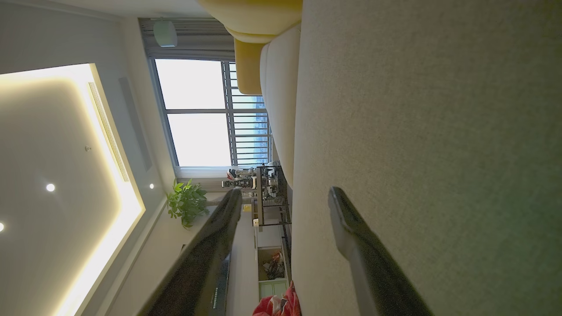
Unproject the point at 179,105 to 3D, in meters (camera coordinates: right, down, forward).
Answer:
(-1.843, -1.287, 3.911)

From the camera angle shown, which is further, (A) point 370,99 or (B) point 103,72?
(B) point 103,72

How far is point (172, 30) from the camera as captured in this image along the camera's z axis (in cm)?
282.6

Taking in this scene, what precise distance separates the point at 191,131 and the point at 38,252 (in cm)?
286.8

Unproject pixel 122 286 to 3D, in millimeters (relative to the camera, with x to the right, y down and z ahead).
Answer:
(-2018, 1405, 2690)

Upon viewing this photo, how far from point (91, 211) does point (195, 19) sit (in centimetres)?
289.6

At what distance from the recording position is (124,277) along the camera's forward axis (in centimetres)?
273.5

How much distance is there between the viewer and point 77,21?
2.175m

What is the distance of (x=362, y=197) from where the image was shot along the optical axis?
181 mm

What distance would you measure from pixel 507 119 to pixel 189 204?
4.067 m

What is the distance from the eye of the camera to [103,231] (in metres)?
2.643

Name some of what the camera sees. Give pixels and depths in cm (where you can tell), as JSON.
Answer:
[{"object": "bright window", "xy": [198, 110]}, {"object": "plant", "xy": [186, 204], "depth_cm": 372.3}, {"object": "garment", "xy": [279, 304], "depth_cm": 53.1}]

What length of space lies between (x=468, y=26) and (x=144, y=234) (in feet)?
13.592

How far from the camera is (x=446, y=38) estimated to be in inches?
3.95

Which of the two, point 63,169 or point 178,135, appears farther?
point 178,135

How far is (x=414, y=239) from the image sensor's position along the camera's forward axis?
5.30 inches

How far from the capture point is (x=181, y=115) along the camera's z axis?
4003 mm

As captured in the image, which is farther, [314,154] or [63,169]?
[63,169]
